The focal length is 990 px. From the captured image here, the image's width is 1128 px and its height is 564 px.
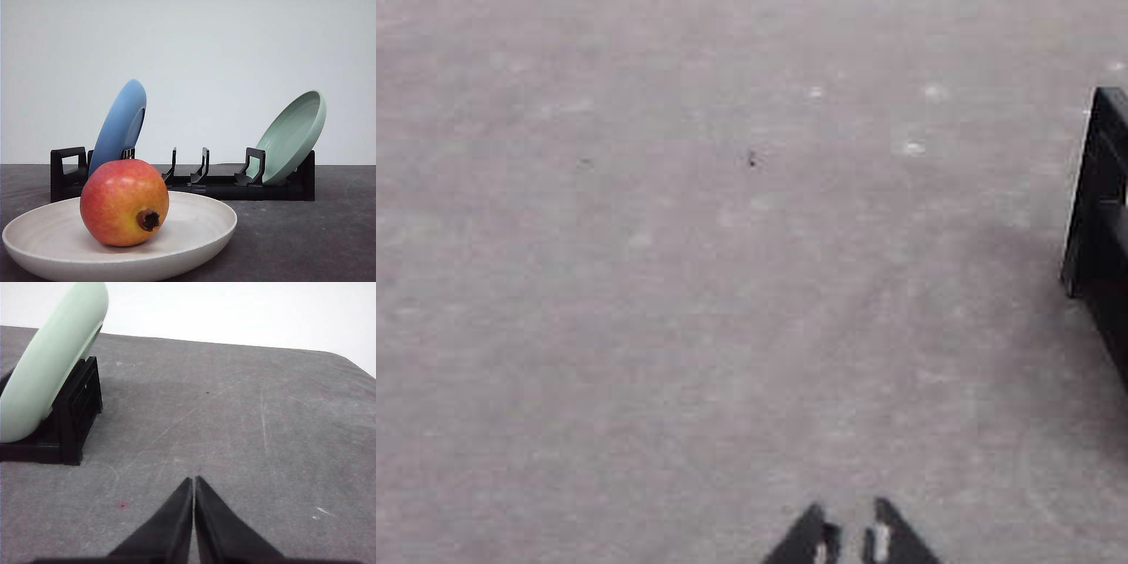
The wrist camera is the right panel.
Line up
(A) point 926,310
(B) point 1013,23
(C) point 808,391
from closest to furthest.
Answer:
(C) point 808,391, (A) point 926,310, (B) point 1013,23

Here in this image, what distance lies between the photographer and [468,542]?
0.893 ft

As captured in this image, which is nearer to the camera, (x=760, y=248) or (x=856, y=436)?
(x=856, y=436)

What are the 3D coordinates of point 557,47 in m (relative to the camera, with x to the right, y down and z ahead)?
(-0.112, -0.137, 0.592)

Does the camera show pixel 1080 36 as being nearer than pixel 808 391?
No

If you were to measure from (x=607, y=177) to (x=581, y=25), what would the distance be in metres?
0.21

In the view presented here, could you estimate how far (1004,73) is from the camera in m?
0.55

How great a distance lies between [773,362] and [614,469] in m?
0.07

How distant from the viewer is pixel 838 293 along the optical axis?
1.203 feet

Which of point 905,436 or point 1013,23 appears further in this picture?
point 1013,23

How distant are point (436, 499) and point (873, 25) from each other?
1.412 feet

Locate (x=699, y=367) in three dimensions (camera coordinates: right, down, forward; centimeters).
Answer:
(-1.7, 2.8, 33.2)

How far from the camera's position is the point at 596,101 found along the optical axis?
522mm

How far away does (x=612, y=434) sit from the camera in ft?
1.00

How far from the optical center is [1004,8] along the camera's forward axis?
643mm

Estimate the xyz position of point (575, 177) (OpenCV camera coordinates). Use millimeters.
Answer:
(-78, -47, 451)

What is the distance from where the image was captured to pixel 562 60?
57.4 cm

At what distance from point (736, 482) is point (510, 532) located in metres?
0.06

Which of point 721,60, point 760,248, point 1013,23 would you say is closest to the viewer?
point 760,248

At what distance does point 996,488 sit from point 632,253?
179 mm

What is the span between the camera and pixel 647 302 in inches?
14.43

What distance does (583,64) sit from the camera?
0.57 meters

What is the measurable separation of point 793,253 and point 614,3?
13.18 inches
